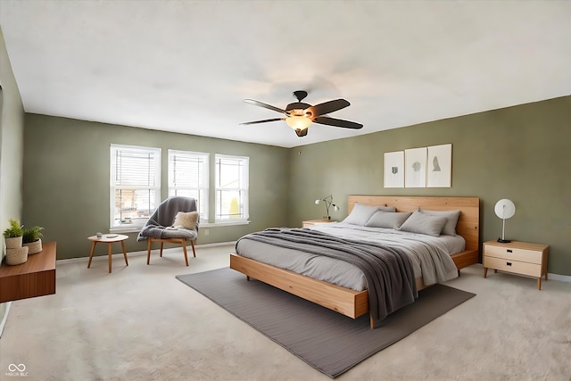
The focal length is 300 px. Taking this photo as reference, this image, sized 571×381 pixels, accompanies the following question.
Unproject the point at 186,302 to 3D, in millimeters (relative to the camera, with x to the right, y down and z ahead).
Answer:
(-1025, 1169, 3168)

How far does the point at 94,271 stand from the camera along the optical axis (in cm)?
428

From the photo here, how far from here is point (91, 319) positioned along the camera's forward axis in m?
2.74

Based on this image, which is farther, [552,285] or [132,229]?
[132,229]

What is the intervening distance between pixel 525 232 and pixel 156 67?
15.9 ft

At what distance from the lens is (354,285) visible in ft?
8.63

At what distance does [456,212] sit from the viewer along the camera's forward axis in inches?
178

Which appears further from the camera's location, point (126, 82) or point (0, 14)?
point (126, 82)

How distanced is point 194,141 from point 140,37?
12.5 ft

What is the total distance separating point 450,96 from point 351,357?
126 inches

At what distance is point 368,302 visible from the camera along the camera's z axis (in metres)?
2.57

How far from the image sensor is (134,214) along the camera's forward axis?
5.47 m

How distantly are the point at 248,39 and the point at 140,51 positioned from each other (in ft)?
3.08

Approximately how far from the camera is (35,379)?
6.15 ft

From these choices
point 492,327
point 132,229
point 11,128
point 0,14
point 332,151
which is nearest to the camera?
point 0,14

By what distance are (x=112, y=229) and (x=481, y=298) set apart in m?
5.40

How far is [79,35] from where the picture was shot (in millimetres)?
2277

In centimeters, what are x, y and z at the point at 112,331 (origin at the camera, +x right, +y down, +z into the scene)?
(-143, 117, 252)

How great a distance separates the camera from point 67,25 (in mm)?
2152

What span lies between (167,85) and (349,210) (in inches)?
162

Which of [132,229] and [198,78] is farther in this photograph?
[132,229]

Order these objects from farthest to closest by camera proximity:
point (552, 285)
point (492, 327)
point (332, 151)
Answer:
1. point (332, 151)
2. point (552, 285)
3. point (492, 327)

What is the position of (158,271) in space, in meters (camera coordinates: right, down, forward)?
(-1.81, 1.16, 4.34)
